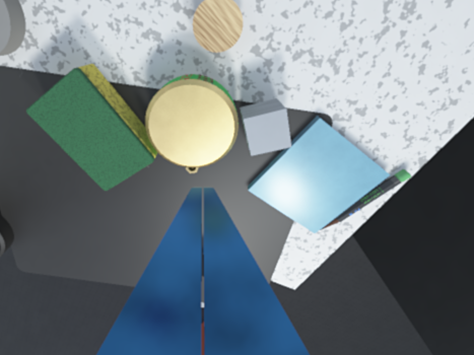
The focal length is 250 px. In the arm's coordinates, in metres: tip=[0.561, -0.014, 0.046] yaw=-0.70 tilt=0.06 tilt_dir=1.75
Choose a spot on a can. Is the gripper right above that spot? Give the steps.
Can: pixel (192, 121)
Going straight down, the gripper lands at: (207, 126)
Offset right in the image ≈ -0.013 m
Offset up in the image ≈ 0.005 m
Image right, in the arm's axes = (cos(yaw), sin(yaw)) = (cos(-0.70), sin(-0.70)) = (0.765, -0.644)
Image up, in the arm's axes = (-sin(yaw), cos(yaw)) = (0.644, 0.765)
Move = offset right × image right + offset up × image up = -0.013 × (0.765, -0.644) + 0.005 × (0.644, 0.765) = (-0.007, 0.012) m
Goal = tip + move = (0.561, -0.014) + (-0.007, 0.012) = (0.554, -0.002) m
Length of the move = √((-0.007)² + 0.012²) = 0.014 m
Lined up (within 0.02 m)? 0.014 < 0.02, so yes
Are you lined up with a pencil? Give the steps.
Pencil: pixel (371, 196)
Going straight down, the gripper lands at: (207, 126)
Offset right in the image ≈ 0.183 m
Offset up in the image ≈ -0.089 m
Image right, in the arm's axes = (cos(yaw), sin(yaw)) = (cos(-0.70), sin(-0.70)) = (0.765, -0.644)
Image up, in the arm's axes = (-sin(yaw), cos(yaw)) = (0.644, 0.765)
Move = offset right × image right + offset up × image up = 0.183 × (0.765, -0.644) + (-0.089) × (0.644, 0.765) = (0.083, -0.186) m
Goal = tip + move = (0.561, -0.014) + (0.083, -0.186) = (0.644, -0.200) m
Length of the move = √(0.083² + (-0.186)²) = 0.204 m
Lined up (within 0.02 m)? 0.204 ≥ 0.02, so no
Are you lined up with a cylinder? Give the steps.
Cylinder: pixel (217, 23)
Going straight down, the gripper lands at: (207, 126)
Offset right in the image ≈ 0.008 m
Offset up in the image ≈ 0.081 m
Image right, in the arm's axes = (cos(yaw), sin(yaw)) = (cos(-0.70), sin(-0.70)) = (0.765, -0.644)
Image up, in the arm's axes = (-sin(yaw), cos(yaw)) = (0.644, 0.765)
Move = offset right × image right + offset up × image up = 0.008 × (0.765, -0.644) + 0.081 × (0.644, 0.765) = (0.058, 0.057) m
Goal = tip + move = (0.561, -0.014) + (0.058, 0.057) = (0.619, 0.043) m
Length of the move = √(0.058² + 0.057²) = 0.081 m
Lined up (within 0.02 m)? 0.081 ≥ 0.02, so no
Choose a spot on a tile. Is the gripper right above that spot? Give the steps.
Tile: pixel (317, 176)
Going straight down, the gripper lands at: (207, 126)
Offset right in the image ≈ 0.120 m
Offset up in the image ≈ -0.066 m
Image right, in the arm's axes = (cos(yaw), sin(yaw)) = (cos(-0.70), sin(-0.70)) = (0.765, -0.644)
Image up, in the arm's axes = (-sin(yaw), cos(yaw)) = (0.644, 0.765)
Move = offset right × image right + offset up × image up = 0.120 × (0.765, -0.644) + (-0.066) × (0.644, 0.765) = (0.049, -0.128) m
Goal = tip + move = (0.561, -0.014) + (0.049, -0.128) = (0.610, -0.142) m
Length of the move = √(0.049² + (-0.128)²) = 0.137 m
Lined up (within 0.02 m)? 0.137 ≥ 0.02, so no
